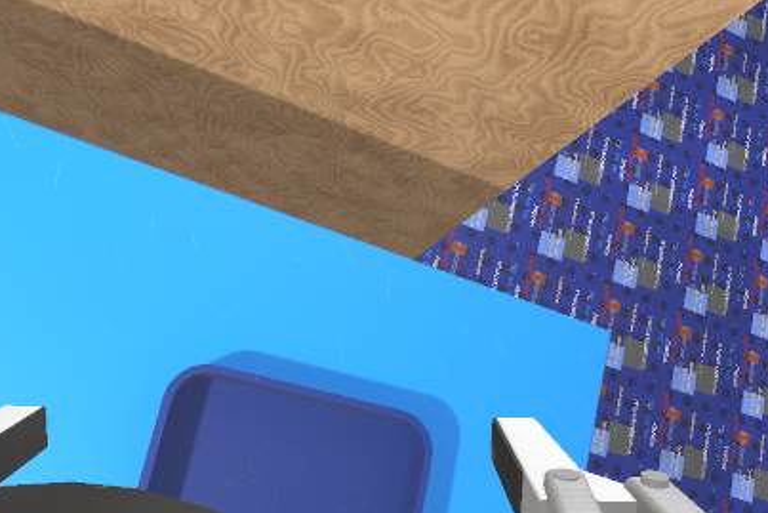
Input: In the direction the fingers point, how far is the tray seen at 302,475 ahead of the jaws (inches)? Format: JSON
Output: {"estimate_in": 12.0}
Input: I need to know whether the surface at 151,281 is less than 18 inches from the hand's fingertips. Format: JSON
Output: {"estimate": true}
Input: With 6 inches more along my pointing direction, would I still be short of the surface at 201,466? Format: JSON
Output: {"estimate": true}
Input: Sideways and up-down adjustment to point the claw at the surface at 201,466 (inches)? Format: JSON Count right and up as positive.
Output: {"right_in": -3.6, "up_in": -4.8}
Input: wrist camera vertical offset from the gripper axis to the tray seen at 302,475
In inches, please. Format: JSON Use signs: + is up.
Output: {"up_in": -5.3}
